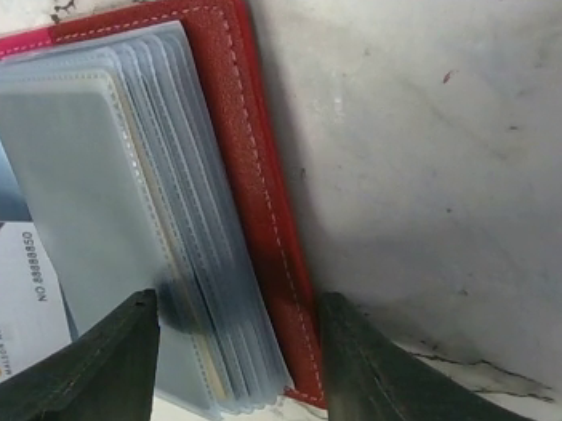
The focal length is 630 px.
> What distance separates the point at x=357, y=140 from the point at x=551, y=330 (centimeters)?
approximately 5.4cm
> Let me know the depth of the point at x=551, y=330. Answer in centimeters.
approximately 12.5cm
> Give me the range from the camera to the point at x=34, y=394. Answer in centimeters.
approximately 8.5cm
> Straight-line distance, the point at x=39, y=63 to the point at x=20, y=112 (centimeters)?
approximately 1.6cm
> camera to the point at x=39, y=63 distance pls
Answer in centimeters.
approximately 13.9cm
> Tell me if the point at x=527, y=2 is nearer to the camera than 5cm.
no
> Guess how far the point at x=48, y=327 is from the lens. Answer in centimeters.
approximately 18.8cm
